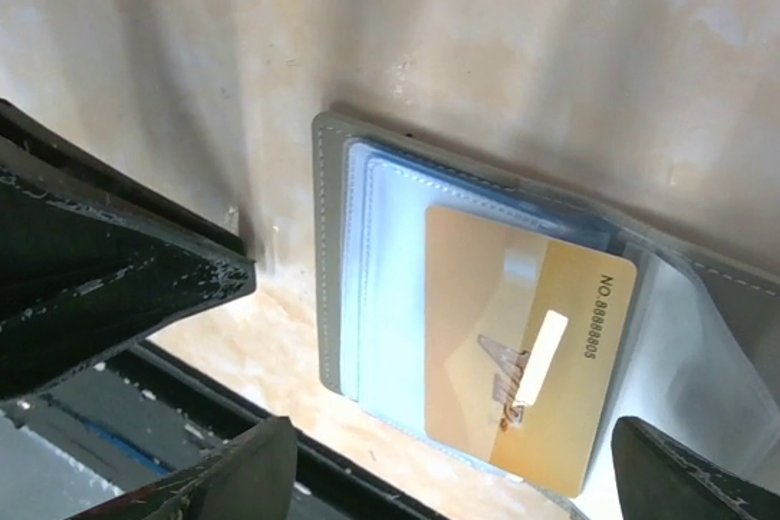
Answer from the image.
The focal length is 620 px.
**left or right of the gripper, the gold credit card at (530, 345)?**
right

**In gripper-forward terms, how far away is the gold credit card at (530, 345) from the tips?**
1.0 inches

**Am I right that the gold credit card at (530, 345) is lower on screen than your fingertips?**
no

